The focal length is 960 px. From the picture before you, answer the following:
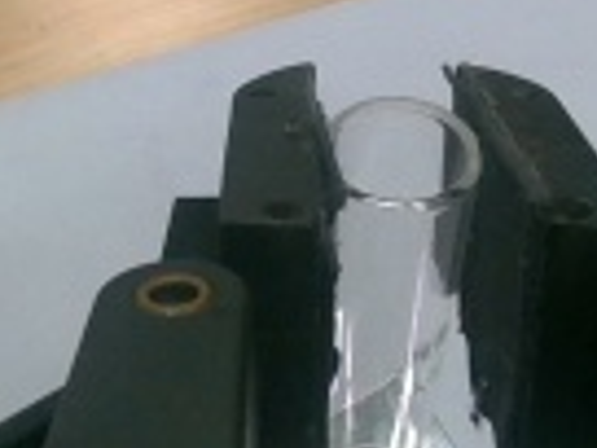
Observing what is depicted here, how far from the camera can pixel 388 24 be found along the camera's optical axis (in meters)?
0.314

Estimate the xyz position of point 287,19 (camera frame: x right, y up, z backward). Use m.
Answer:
(-0.004, 0.068, -0.312)

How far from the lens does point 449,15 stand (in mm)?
319

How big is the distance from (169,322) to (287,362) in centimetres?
1.7

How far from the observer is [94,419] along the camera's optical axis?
6.3cm

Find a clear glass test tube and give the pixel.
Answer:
(392,239)

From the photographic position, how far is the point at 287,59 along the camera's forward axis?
302 mm

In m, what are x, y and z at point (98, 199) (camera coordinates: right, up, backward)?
(-0.055, 0.007, -0.264)

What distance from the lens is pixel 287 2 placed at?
1.142ft

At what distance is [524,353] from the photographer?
8.4 centimetres

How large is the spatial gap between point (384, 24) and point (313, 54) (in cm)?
2.9

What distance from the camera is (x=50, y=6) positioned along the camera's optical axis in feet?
1.112

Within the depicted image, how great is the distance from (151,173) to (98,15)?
0.313 feet

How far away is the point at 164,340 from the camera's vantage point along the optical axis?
2.79 inches
